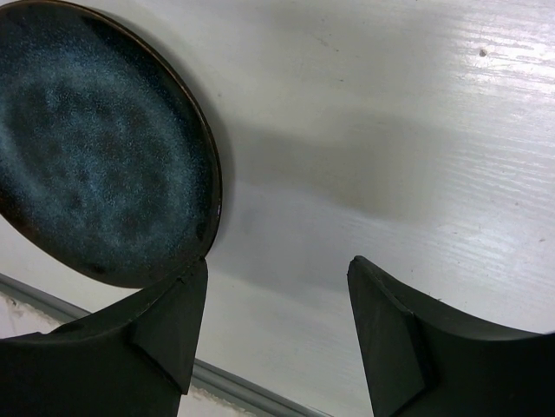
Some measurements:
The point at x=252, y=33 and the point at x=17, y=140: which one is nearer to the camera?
Should be the point at x=252, y=33.
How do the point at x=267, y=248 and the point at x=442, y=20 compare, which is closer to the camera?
Looks like the point at x=442, y=20.
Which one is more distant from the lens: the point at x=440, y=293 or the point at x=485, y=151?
The point at x=440, y=293 is further.
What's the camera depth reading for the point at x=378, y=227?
Roughly 17.3 cm from the viewpoint.
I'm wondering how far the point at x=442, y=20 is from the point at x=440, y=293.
12.6 cm
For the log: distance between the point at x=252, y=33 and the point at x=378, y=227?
It comes to 11.1 cm.
